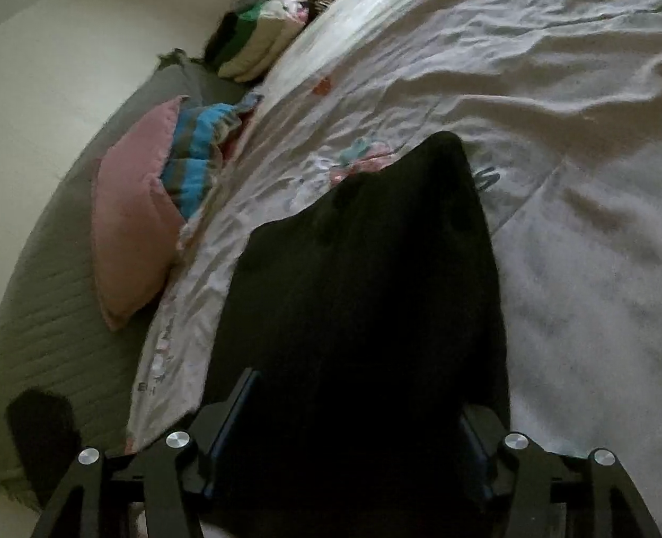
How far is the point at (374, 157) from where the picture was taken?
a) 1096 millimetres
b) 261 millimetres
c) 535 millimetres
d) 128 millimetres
b
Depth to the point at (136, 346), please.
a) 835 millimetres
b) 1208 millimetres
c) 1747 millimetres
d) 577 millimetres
a
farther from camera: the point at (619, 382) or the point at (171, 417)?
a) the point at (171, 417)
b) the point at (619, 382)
a
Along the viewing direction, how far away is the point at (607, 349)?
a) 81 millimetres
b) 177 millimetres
a
